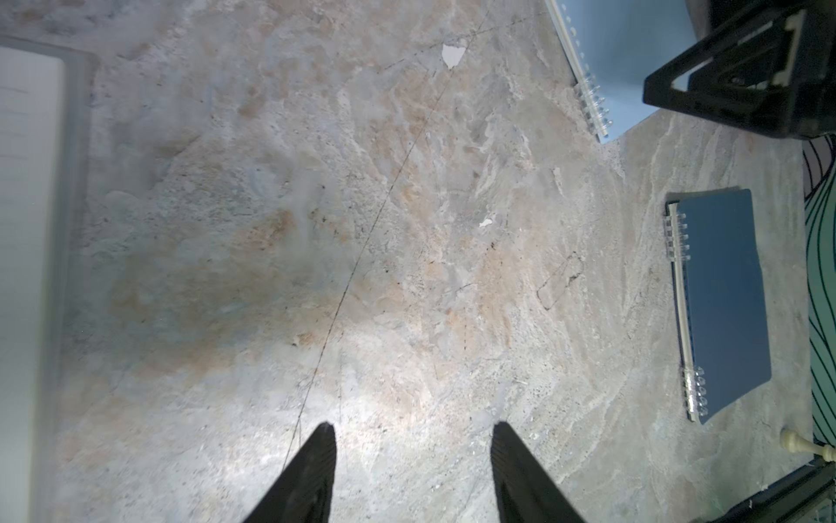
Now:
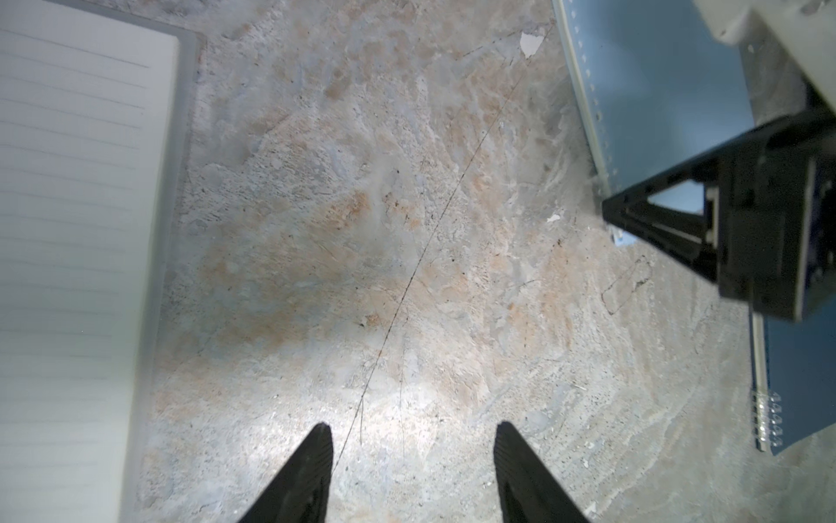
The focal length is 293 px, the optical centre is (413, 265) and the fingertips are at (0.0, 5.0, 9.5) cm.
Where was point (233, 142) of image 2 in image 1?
[137, 167]
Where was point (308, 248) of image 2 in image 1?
[230, 271]
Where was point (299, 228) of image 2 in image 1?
[219, 252]
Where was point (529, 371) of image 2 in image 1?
[470, 372]
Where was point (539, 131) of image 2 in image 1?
[466, 139]
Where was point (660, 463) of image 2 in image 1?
[602, 445]
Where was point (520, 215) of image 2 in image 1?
[452, 222]
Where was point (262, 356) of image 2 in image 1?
[186, 387]
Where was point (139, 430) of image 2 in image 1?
[42, 484]
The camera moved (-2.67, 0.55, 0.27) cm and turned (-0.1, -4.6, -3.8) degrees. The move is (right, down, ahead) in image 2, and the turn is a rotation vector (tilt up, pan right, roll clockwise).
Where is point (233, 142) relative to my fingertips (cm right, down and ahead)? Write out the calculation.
Same point in image 1: (137, 167)
Lens distortion: small
Corrected for the turn = (137, 167) rotated by (0.1, 4.6, 3.8) degrees = (185, 157)
Shift in x = 185 - 233 = -48 px
Pixels from centre = 185 - 413 = -228 px
Depth = (focal length * move right - pixels from centre * move ahead) / shift = (293 * (-2.67) - (-228) * 0.27) / (-48) = (-782.31 - (-61.56)) / (-48) = -720.75 / (-48) = 15.0 cm
Right of the camera ~ -9.2 cm
Down from the camera ~ -5.9 cm
Offset = (right, down, depth) - fingertips = (-9.2, -5.9, 15.0) - (0.0, 5.0, 9.5) = (-9.2, -10.9, 5.5) cm
Between the fingers? no
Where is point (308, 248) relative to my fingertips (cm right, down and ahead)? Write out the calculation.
Same point in image 1: (230, 271)
Lens distortion: small
Corrected for the turn = (230, 271) rotated by (0.1, 4.6, 3.8) degrees = (261, 259)
Shift in x = 261 - 308 = -47 px
Pixels from centre = 261 - 413 = -152 px
Depth = (focal length * move right - pixels from centre * move ahead) / shift = (293 * (-2.67) - (-152) * 0.27) / (-47) = (-782.31 - (-41.04)) / (-47) = -741.27 / (-47) = 15.8 cm
Right of the camera = (x - centre x) * depth / focal length = (308 - 413) * 15.8 / 293 = -5.7 cm
Down from the camera = (y - centre y) * depth / focal length = (248 - 265) * 15.8 / 293 = -0.9 cm
Offset = (right, down, depth) - fingertips = (-5.7, -0.9, 15.8) - (0.0, 5.0, 9.5) = (-5.7, -5.9, 6.3) cm
Between the fingers? no
